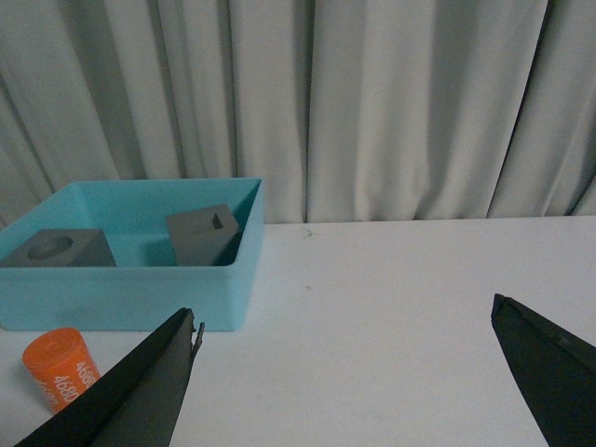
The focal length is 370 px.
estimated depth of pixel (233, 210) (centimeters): 61.4
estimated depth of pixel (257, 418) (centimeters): 35.6
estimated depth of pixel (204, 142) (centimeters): 57.6
